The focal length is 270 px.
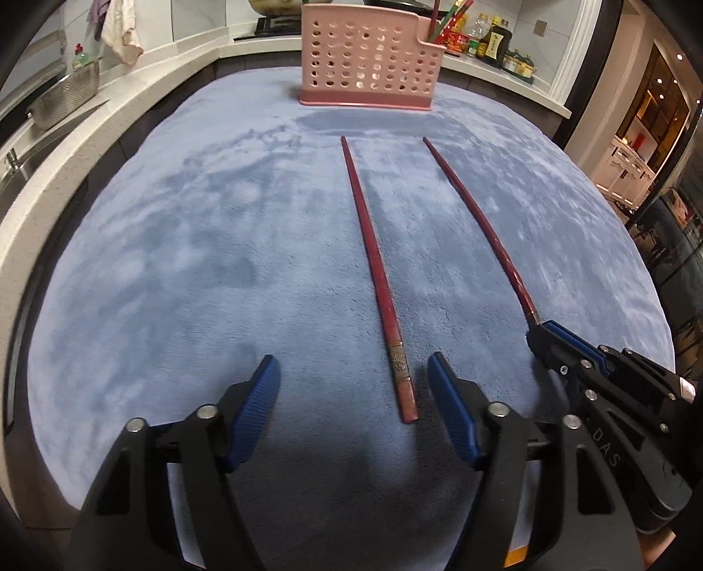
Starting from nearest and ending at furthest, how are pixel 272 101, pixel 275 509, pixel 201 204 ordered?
pixel 275 509
pixel 201 204
pixel 272 101

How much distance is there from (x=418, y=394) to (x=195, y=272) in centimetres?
14.1

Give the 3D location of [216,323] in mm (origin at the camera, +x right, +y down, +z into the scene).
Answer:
(-72, 20, 130)

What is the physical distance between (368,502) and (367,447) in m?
0.028

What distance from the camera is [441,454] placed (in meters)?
0.106

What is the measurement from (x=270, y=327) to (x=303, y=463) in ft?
0.227

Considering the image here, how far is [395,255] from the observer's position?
0.165 metres

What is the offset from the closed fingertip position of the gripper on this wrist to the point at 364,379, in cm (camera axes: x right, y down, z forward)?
(0.6, 1.1, -0.6)

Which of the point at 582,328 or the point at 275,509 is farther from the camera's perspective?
the point at 582,328

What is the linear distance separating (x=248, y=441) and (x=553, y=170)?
425mm

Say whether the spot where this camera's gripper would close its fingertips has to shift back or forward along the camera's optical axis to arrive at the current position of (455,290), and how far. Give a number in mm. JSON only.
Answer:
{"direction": "forward", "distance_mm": 25}

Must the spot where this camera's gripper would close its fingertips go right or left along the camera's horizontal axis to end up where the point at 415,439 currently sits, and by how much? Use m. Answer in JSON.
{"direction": "right", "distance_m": 0.030}

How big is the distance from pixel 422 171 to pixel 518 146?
206 mm

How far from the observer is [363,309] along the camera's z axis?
0.144 meters

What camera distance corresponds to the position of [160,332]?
121 mm

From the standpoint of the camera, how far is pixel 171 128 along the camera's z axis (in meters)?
0.255

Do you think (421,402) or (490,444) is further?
(421,402)

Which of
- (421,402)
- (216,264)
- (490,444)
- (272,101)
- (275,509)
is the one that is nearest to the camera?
(490,444)

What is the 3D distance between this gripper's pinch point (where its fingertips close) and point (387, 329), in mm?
23

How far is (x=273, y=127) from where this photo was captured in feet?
0.794

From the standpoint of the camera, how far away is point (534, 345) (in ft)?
0.442

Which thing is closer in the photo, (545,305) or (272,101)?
(545,305)

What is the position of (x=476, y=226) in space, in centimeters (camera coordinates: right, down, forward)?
(9.6, -4.5, 18.9)

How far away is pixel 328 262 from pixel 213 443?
4.58 inches

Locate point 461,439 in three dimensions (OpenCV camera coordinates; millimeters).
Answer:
(35, 49, 72)

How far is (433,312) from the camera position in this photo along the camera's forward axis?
0.482ft

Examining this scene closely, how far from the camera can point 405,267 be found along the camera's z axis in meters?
0.161
